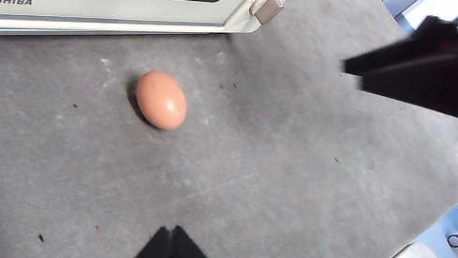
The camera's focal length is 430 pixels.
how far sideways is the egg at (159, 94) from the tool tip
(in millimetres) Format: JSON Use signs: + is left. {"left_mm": 12}
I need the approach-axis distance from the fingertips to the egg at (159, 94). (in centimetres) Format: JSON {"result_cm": 27.7}
